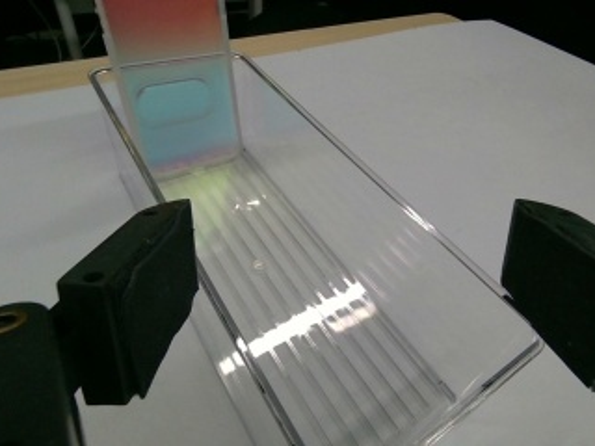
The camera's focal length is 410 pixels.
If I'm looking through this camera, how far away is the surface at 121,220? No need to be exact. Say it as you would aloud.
Two hundred sixty-one millimetres

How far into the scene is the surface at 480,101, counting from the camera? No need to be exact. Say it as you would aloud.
Four hundred thirty-one millimetres

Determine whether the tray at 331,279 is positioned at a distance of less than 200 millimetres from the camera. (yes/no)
No

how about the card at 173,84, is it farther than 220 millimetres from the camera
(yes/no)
Yes

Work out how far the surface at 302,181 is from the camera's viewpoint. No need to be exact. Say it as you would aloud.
Two hundred ninety-one millimetres

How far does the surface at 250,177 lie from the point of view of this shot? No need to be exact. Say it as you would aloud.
Three hundred two millimetres

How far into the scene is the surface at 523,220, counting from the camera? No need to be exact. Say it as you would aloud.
Ninety millimetres

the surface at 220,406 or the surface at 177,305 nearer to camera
The surface at 177,305

